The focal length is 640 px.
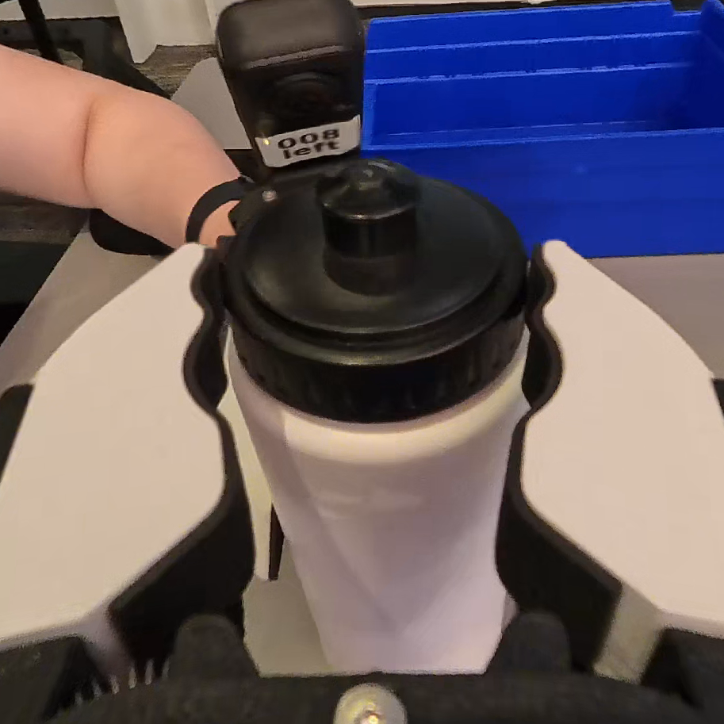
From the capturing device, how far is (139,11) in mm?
2502

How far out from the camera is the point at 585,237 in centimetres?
41.6

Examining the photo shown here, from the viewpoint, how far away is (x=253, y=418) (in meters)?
0.14

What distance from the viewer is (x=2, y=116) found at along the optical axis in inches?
16.28

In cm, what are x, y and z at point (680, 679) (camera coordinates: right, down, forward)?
(2.9, 2.8, 6.1)

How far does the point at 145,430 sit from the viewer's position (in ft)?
0.28

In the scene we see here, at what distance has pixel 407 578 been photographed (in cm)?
16.9

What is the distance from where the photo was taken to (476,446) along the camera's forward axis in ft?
0.45

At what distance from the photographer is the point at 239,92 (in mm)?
190

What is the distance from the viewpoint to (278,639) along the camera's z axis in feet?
0.95
